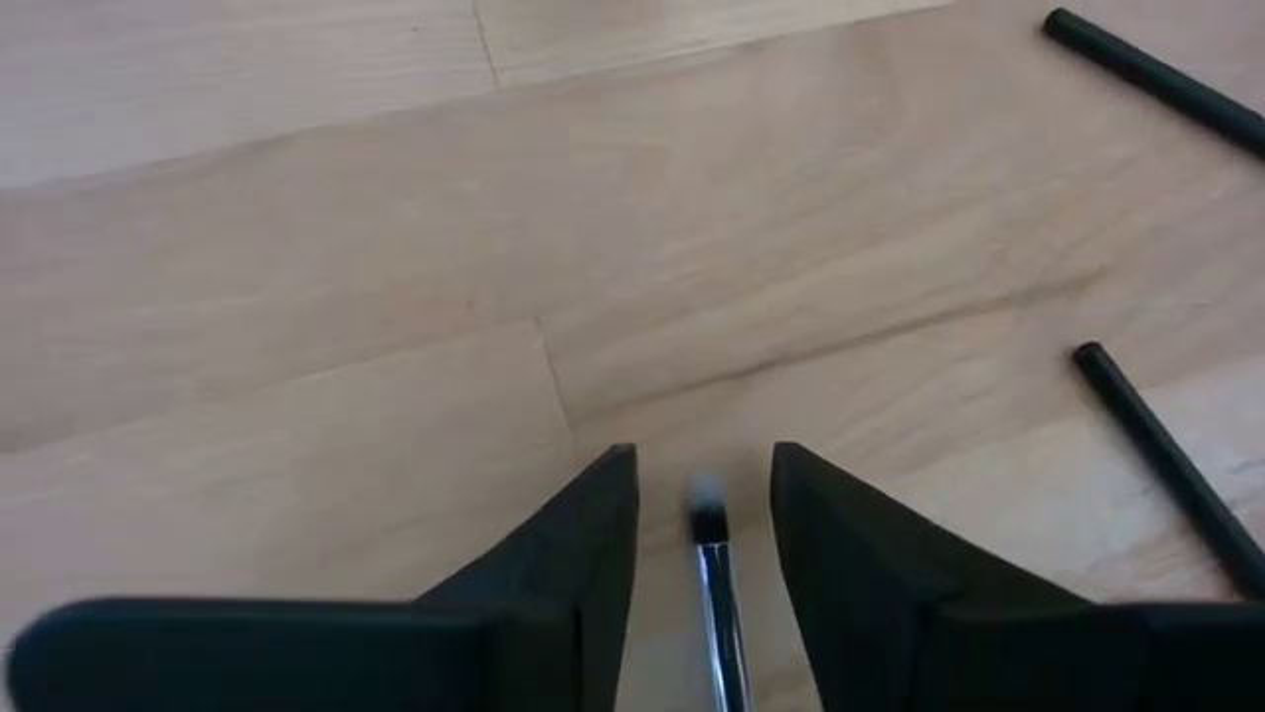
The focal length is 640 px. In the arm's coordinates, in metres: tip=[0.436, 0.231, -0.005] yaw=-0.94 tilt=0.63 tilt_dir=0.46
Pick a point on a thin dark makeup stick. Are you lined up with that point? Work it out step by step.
Thin dark makeup stick: pixel (710, 576)
Where the gripper would land if lowered straight down: (697, 465)
Gap right in the picture ≈ 0.002 m
Gap up in the picture ≈ -0.018 m
Picture right, in the arm's axes = (cos(yaw), sin(yaw)) = (cos(-0.94), sin(-0.94)) = (0.590, -0.808)
Picture up, in the arm's axes = (-sin(yaw), cos(yaw)) = (0.808, 0.590)
Move = gap right × picture right + gap up × picture up = 0.002 × (0.590, -0.808) + (-0.018) × (0.808, 0.590) = (-0.013, -0.012) m
Target = tip + move = (0.436, 0.231) + (-0.013, -0.012) = (0.423, 0.219) m
Length of the move = √((-0.013)² + (-0.012)²) = 0.018 m
Lined up (within 0.02 m)? 0.018 < 0.02, so yes
